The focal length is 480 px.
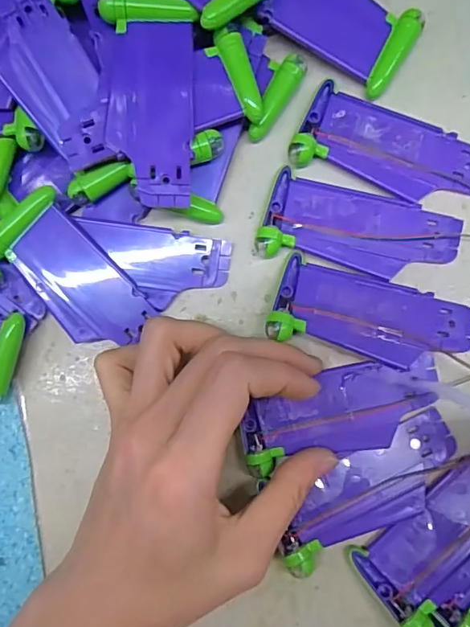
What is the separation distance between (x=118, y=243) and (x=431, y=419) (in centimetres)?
16.7

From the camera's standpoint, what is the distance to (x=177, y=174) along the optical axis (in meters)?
0.212

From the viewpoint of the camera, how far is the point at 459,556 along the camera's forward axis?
0.680 ft

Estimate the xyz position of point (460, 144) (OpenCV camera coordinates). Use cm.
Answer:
(10.6, -8.0, 23.1)

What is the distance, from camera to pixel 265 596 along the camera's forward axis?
218 mm

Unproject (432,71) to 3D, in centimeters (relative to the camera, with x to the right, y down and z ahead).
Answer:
(9.5, -11.6, 23.6)

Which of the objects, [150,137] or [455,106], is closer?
[150,137]

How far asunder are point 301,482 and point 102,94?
0.615 ft

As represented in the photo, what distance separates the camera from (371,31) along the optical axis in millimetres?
231

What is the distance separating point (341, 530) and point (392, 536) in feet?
0.074

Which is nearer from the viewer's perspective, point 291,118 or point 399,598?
point 399,598

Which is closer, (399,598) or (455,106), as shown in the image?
(399,598)

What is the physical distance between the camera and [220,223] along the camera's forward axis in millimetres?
235

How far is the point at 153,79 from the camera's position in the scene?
211mm

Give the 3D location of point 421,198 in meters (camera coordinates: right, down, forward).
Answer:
(0.088, -0.054, 0.230)

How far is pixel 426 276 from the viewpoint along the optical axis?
22.8 cm

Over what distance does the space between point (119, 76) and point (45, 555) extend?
0.724 ft

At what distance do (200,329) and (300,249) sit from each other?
62 millimetres

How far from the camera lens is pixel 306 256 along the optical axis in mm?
230

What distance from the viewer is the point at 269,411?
22.1 cm

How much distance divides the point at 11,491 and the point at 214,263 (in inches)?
5.73
